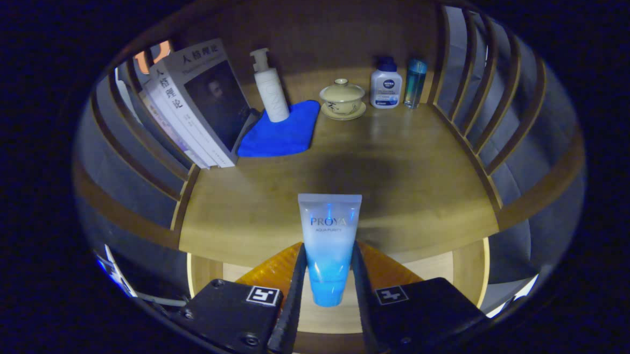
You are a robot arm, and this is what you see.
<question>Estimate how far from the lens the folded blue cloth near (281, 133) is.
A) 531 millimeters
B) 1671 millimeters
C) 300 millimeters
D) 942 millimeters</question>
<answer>C) 300 millimeters</answer>
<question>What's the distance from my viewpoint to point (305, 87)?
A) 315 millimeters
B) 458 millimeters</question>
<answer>A) 315 millimeters</answer>
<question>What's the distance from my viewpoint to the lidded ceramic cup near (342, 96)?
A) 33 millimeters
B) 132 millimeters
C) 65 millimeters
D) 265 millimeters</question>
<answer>D) 265 millimeters</answer>
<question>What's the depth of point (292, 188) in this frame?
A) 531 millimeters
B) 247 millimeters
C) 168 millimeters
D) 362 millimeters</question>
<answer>B) 247 millimeters</answer>
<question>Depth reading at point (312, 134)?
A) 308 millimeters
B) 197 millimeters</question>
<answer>A) 308 millimeters</answer>
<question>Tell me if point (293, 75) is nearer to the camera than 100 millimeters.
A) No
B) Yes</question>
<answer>A) No</answer>
